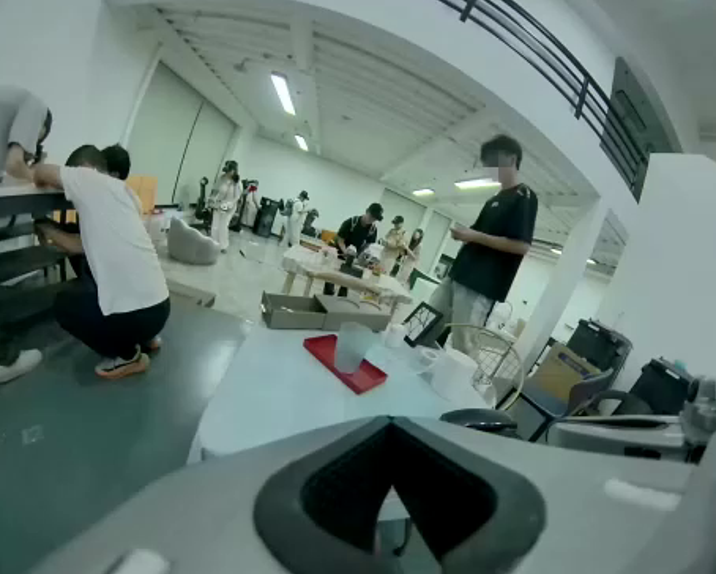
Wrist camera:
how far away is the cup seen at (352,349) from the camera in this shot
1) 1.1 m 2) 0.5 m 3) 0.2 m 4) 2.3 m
2
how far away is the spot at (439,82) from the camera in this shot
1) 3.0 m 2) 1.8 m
2
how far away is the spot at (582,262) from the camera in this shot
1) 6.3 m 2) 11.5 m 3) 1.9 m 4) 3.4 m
3
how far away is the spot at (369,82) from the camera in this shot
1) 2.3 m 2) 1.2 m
1
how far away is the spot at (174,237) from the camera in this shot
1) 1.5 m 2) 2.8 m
2
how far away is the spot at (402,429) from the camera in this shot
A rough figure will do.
0.1 m.
